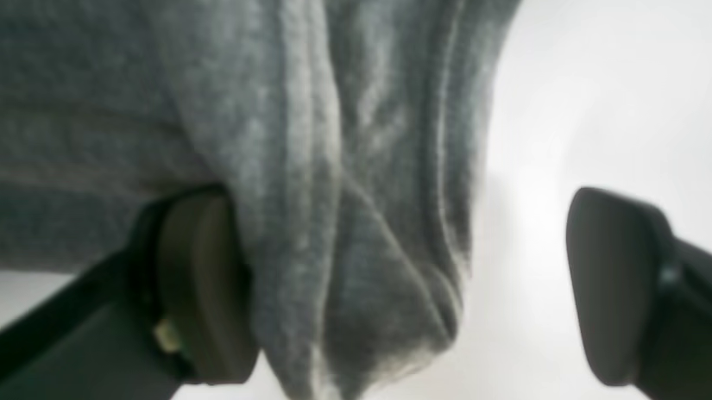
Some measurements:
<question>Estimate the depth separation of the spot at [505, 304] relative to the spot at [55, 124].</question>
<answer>3.6 centimetres</answer>
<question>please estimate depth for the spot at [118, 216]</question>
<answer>11.2 centimetres</answer>
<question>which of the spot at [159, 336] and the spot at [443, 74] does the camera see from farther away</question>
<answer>the spot at [443, 74]</answer>
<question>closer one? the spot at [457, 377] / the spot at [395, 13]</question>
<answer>the spot at [395, 13]</answer>
